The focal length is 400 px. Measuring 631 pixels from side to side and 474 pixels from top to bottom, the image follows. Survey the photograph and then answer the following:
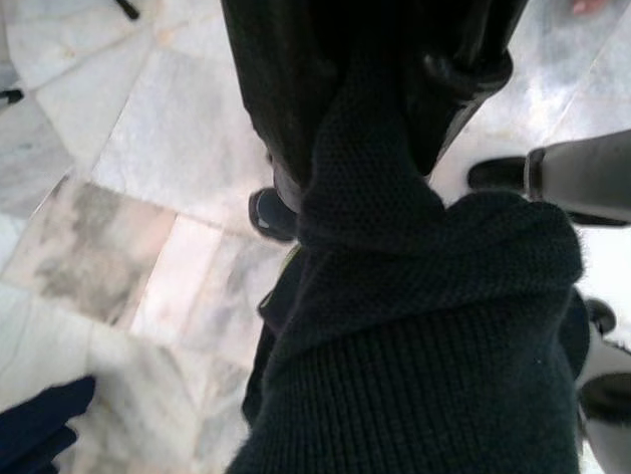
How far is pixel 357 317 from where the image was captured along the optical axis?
0.06m

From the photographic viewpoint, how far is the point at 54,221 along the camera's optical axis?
88.1 cm

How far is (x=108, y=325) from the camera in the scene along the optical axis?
87.6 centimetres

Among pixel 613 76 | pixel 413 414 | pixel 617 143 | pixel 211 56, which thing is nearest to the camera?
pixel 413 414

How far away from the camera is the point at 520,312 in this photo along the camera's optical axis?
0.06 metres

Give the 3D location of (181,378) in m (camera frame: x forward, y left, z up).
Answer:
(0.851, 0.285, -0.299)

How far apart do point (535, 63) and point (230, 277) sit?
2.156ft

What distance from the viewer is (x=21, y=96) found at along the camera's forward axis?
2.874ft

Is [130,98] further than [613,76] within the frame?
Yes

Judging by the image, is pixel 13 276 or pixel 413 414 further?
pixel 13 276

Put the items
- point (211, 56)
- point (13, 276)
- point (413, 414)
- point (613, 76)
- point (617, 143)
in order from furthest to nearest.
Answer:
point (13, 276) > point (211, 56) > point (613, 76) > point (617, 143) > point (413, 414)

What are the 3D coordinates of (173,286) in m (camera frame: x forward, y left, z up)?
(0.829, 0.292, -0.102)

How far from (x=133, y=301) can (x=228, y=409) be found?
30.1cm

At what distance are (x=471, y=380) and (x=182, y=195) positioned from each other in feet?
2.66

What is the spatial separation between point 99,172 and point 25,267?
0.30 meters

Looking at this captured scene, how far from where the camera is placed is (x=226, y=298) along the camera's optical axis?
809 millimetres

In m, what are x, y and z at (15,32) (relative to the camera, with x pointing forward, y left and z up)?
(0.869, 0.639, 0.435)

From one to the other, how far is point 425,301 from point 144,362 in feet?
3.06

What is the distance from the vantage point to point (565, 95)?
2.147 ft

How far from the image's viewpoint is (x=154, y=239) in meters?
0.83

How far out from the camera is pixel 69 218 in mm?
871

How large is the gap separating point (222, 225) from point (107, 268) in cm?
28.2

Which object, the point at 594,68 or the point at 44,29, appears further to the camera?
the point at 44,29
